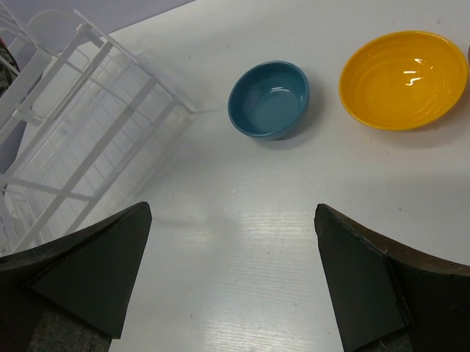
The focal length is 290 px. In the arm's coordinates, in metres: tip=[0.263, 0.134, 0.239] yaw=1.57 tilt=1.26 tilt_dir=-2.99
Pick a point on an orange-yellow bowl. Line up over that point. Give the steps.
Orange-yellow bowl: at (405, 78)
Going straight down, the gripper lands at: (322, 249)
Offset right in the image ≈ 0.122 m
Offset up in the image ≈ 0.195 m
Image right, in the arm's axes = (cos(yaw), sin(yaw)) = (cos(1.57), sin(1.57)) = (0.001, 1.000)
Image up, in the arm's axes = (-sin(yaw), cos(yaw)) = (-1.000, 0.001)
Move = offset right × image right + offset up × image up = 0.122 × (0.001, 1.000) + 0.195 × (-1.000, 0.001) = (-0.195, 0.122) m
New position = tip + move = (0.263, 0.134) + (-0.195, 0.122) = (0.068, 0.256) m
Length of the move = √((-0.195)² + 0.122²) = 0.230 m
Lined up already (within 0.02 m)? 0.230 ≥ 0.02, so no
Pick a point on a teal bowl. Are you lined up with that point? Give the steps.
Teal bowl: at (268, 100)
Going straight down, the gripper lands at: (322, 249)
Offset right in the image ≈ -0.058 m
Offset up in the image ≈ 0.219 m
Image right, in the arm's axes = (cos(yaw), sin(yaw)) = (cos(1.57), sin(1.57)) = (0.001, 1.000)
Image up, in the arm's axes = (-sin(yaw), cos(yaw)) = (-1.000, 0.001)
Move = offset right × image right + offset up × image up = -0.058 × (0.001, 1.000) + 0.219 × (-1.000, 0.001) = (-0.219, -0.058) m
New position = tip + move = (0.263, 0.134) + (-0.219, -0.058) = (0.044, 0.076) m
Length of the move = √((-0.219)² + (-0.058)²) = 0.227 m
Lined up (within 0.02 m)? 0.227 ≥ 0.02, so no
